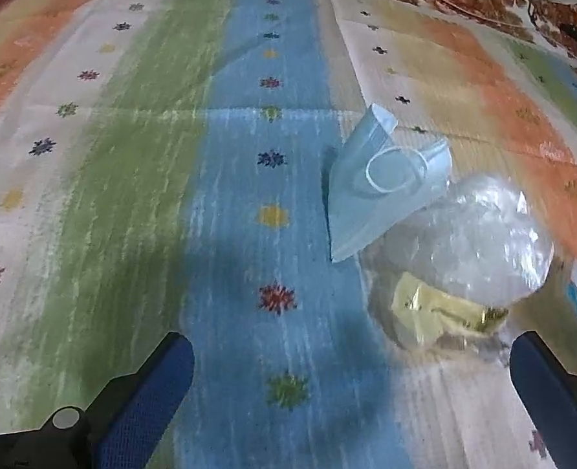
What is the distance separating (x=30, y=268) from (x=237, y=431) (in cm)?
15.7

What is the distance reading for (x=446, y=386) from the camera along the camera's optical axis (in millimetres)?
201

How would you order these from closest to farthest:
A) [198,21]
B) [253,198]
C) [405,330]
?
[405,330]
[253,198]
[198,21]

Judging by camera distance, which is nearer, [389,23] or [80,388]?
[80,388]

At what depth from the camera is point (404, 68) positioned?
440 millimetres

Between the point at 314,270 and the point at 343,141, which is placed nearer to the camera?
the point at 314,270

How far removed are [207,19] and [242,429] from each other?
18.13 inches

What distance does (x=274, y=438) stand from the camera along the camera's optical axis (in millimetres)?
176

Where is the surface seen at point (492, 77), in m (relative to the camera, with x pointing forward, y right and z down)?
(0.490, 0.289, -0.231)

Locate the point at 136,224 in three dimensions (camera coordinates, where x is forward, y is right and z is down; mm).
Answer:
(245, -99, -6)

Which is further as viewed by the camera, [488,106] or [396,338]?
[488,106]

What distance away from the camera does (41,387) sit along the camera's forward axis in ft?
0.552

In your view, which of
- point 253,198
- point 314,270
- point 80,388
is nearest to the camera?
point 80,388

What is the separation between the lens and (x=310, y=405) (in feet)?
0.620

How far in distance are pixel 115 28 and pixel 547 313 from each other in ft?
1.777

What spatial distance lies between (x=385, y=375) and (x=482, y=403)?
0.205 feet

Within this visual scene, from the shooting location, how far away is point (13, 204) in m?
0.235

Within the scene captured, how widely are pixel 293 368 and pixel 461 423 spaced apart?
3.88 inches

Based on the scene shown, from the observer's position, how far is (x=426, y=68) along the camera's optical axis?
1.486 ft

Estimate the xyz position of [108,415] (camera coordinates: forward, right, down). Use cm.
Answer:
(7.6, -4.1, 4.0)

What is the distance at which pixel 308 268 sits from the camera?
9.63 inches

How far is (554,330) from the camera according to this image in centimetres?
23.6

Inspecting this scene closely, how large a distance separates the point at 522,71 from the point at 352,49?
0.337 metres
